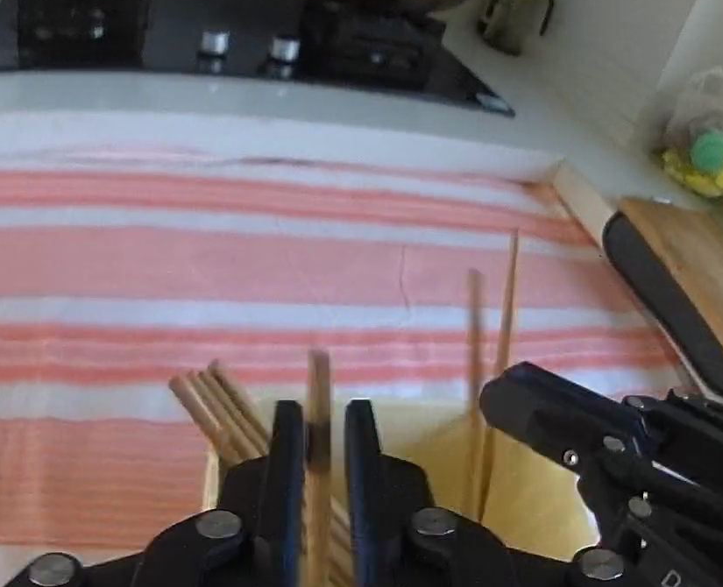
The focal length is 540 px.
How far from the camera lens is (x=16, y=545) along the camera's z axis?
22.8 cm

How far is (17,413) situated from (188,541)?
0.28 m

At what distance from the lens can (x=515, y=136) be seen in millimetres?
681

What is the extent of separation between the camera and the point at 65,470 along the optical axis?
270 millimetres

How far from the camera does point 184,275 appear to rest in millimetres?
411

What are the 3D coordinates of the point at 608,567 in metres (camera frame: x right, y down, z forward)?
(0.038, 0.041, 0.068)

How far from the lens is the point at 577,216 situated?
0.67 meters

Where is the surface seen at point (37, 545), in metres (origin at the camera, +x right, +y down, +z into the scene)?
(-0.173, 0.140, 0.233)

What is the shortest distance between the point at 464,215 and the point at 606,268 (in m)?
0.19

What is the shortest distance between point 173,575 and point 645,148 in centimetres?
98.0

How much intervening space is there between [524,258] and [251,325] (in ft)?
1.04

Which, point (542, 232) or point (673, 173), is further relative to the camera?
point (673, 173)

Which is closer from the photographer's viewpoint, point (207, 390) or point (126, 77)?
point (207, 390)

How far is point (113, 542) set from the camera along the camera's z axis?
0.829 feet

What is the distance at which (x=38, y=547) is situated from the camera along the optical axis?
0.23m

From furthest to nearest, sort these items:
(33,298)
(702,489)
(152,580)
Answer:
(33,298)
(702,489)
(152,580)

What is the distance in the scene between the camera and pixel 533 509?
23.9cm
